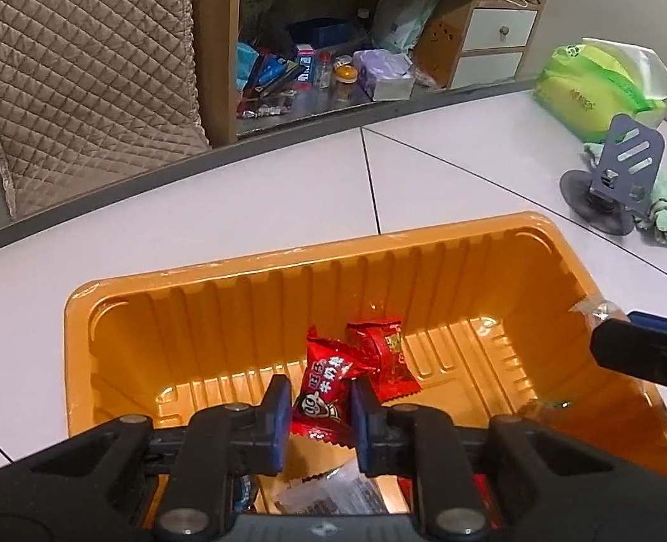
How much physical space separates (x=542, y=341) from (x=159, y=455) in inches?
9.59

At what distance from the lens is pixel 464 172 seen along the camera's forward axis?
1.318 feet

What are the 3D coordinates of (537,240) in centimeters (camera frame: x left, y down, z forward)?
(-12.3, -1.8, 26.4)

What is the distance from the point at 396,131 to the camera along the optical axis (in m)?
0.426

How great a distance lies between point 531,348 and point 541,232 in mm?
73

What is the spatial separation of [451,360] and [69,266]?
0.839ft

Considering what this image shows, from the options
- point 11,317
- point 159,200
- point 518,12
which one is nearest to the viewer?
point 11,317

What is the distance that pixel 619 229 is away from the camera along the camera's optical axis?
0.387 m

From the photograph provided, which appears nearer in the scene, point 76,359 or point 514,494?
point 514,494

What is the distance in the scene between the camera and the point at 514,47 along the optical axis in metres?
1.129

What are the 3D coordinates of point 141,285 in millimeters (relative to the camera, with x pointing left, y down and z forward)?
(88, 7, 204)

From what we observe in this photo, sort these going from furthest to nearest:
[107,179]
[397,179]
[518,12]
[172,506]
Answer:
1. [518,12]
2. [107,179]
3. [397,179]
4. [172,506]

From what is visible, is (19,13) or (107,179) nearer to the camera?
(19,13)

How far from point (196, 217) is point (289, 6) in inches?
39.73

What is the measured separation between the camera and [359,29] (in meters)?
1.124

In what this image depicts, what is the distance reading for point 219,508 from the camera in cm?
6.3

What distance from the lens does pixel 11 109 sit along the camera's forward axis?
0.678m

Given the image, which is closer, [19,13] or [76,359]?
[76,359]

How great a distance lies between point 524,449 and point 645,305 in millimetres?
342

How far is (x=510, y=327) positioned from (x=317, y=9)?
1.134 meters

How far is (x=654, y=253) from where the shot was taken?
37.8 cm

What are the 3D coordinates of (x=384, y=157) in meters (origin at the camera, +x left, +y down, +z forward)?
(-0.044, -0.097, 0.397)

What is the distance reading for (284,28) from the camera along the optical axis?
3.415 ft
